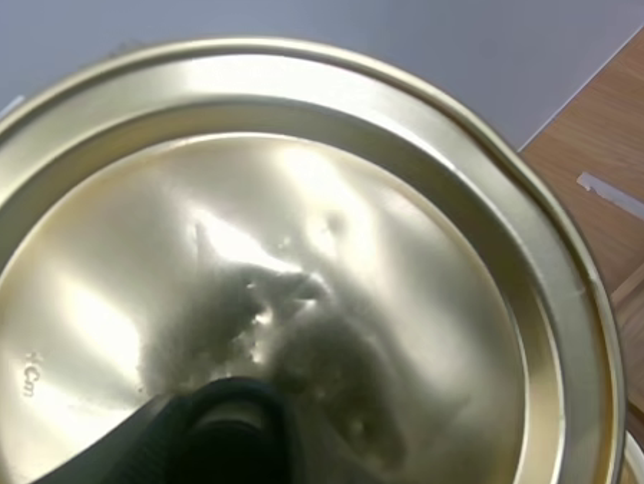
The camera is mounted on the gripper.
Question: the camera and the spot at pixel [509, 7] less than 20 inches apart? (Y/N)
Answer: Y

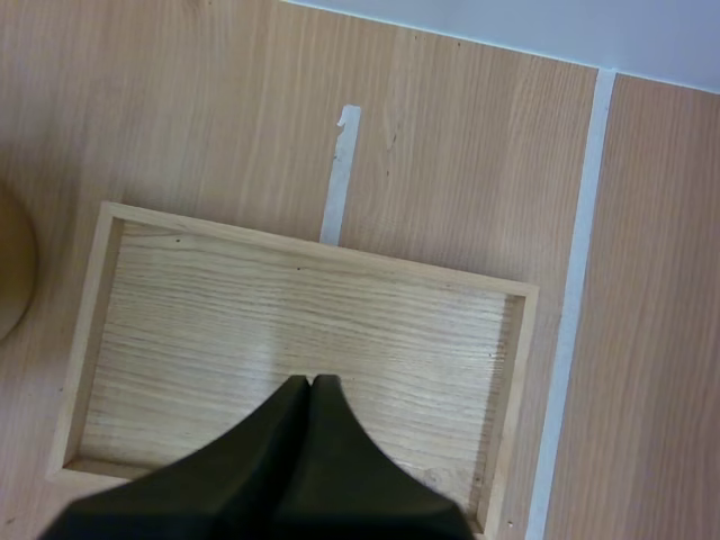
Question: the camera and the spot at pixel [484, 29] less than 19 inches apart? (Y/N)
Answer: Y

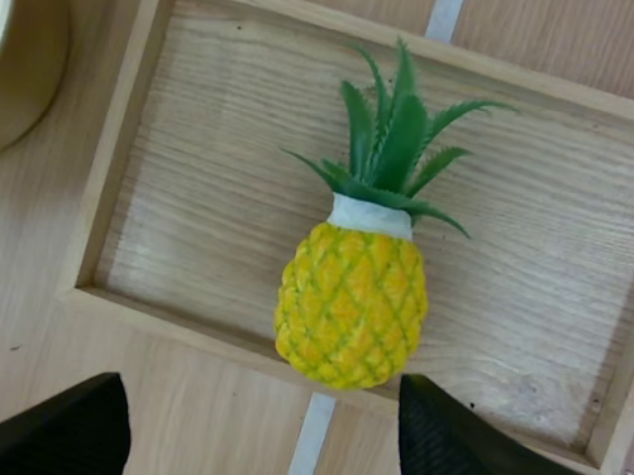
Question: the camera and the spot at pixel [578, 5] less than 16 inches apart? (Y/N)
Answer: Y

